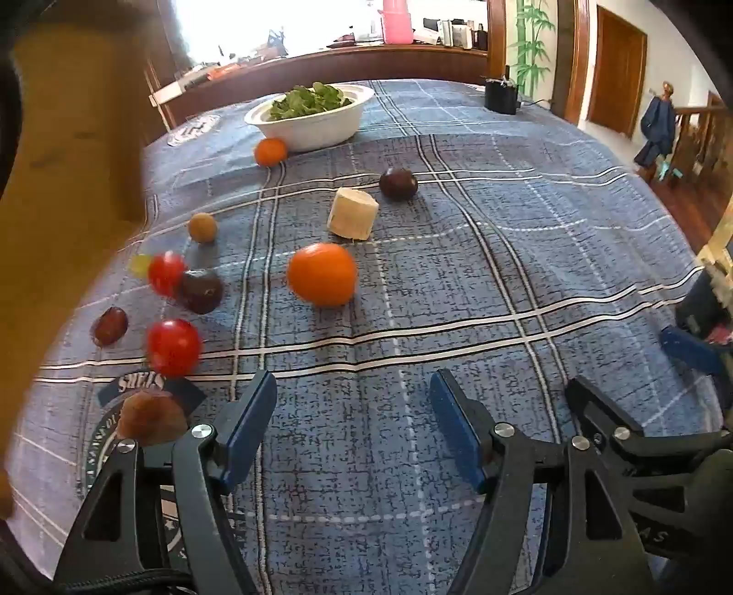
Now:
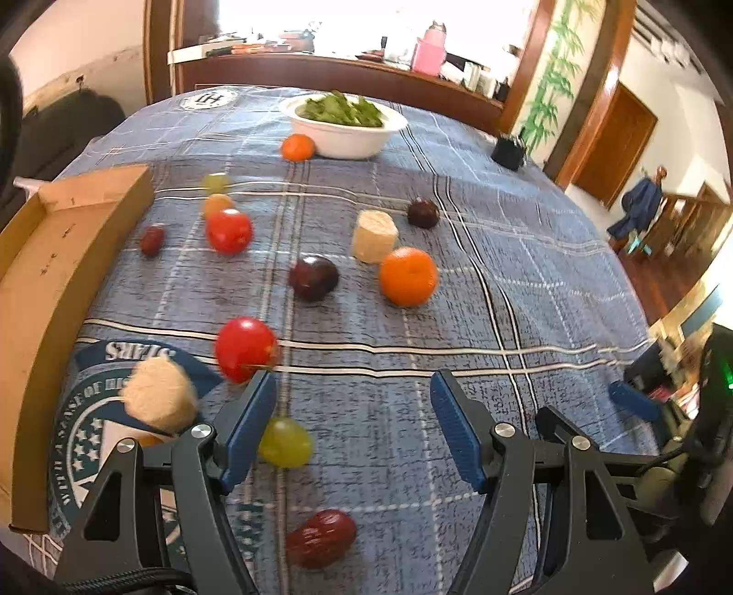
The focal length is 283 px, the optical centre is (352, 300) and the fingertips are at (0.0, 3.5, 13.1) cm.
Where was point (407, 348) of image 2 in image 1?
[388, 332]
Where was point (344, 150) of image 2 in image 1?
[317, 139]
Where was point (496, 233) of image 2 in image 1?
[496, 181]
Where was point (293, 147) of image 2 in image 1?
[265, 152]
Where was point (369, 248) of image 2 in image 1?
[345, 231]
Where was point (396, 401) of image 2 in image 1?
[376, 397]
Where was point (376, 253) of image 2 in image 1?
[354, 234]
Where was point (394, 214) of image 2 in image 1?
[374, 189]
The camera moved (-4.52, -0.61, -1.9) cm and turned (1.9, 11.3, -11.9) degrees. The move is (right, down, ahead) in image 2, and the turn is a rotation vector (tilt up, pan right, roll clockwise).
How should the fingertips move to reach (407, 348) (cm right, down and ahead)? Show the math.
Same point in image 1: (388, 332)
Lens distortion: small
Corrected for the turn = (388, 332) rotated by (-1.9, -11.3, 11.9) degrees = (324, 342)
Parallax in x = 324 - 407 = -83 px
Pixels from centre = 324 - 352 = -28 px
Depth = (focal length * move right - pixels from centre * move ahead) / parallax = (283 * (-4.52) - (-28) * (-1.9)) / (-83) = (-1279.16 - 53.2) / (-83) = -1332.36 / (-83) = 16.1 cm
Right of the camera = (x - centre x) * depth / focal length = (407 - 352) * 16.1 / 283 = 3.1 cm
Down from the camera = (y - centre y) * depth / focal length = (348 - 300) * 16.1 / 283 = 2.7 cm
From the fingertips = (right, down, depth) - fingertips = (3.1, 2.7, 16.1) - (0.0, 3.5, 13.1) = (3.1, -0.8, 3.0) cm
Between the fingers? no
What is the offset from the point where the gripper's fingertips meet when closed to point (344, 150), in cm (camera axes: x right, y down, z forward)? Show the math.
Same point in image 1: (317, 139)
Lens distortion: significant, but it mostly cancels in the depth
Corrected for the turn = (317, 139) rotated by (-1.9, -11.3, 11.9) degrees = (294, 137)
Parallax in x = 294 - 344 = -50 px
Pixels from centre = 294 - 352 = -58 px
Depth = (focal length * move right - pixels from centre * move ahead) / parallax = (283 * (-4.52) - (-58) * (-1.9)) / (-50) = (-1279.16 - 110.2) / (-50) = -1389.36 / (-50) = 27.8 cm
Right of the camera ~ -0.9 cm
Down from the camera ~ -16.3 cm
From the fingertips = (right, down, depth) - fingertips = (-0.9, -16.3, 27.8) - (0.0, 3.5, 13.1) = (-0.9, -19.8, 14.7) cm
Between the fingers? no
